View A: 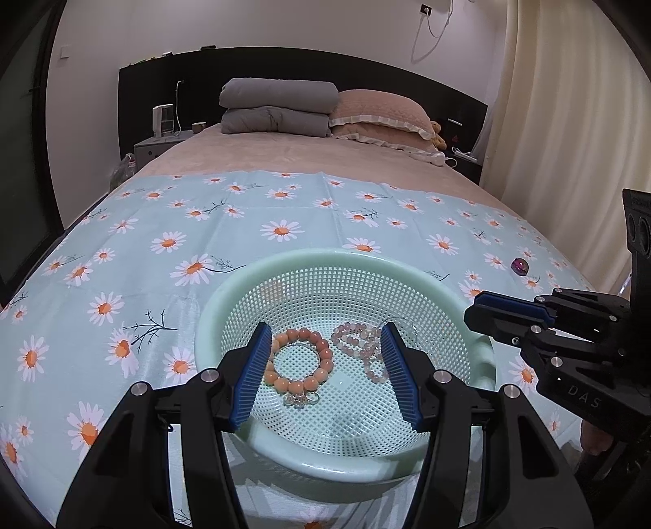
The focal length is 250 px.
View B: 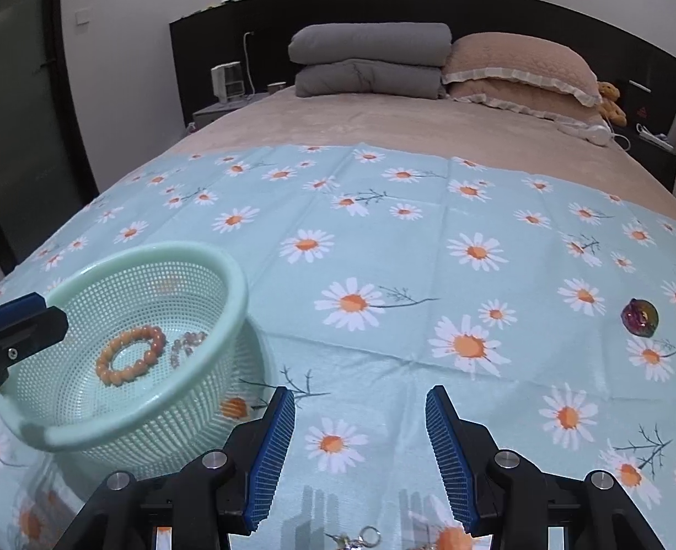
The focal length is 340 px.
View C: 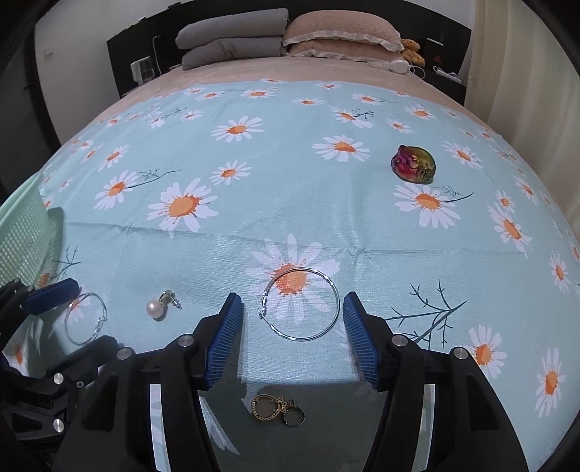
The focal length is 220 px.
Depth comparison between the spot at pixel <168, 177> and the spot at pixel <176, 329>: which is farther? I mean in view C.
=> The spot at pixel <168, 177>.
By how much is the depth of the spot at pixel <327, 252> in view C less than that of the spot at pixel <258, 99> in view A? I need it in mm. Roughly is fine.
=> 920 millimeters.
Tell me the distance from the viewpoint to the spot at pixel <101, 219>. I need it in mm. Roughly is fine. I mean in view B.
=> 486 millimeters.
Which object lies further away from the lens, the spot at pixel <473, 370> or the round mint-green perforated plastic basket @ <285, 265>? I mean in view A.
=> The round mint-green perforated plastic basket @ <285, 265>.
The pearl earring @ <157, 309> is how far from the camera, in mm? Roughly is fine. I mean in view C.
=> 111 millimeters.
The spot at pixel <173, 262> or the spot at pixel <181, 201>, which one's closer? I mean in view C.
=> The spot at pixel <173, 262>.
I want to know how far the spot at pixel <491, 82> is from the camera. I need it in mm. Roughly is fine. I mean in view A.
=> 1372 millimeters.
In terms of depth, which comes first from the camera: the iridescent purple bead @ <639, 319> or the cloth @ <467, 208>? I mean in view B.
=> The iridescent purple bead.
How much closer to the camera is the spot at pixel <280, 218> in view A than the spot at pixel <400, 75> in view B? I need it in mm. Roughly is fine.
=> 718 millimeters.
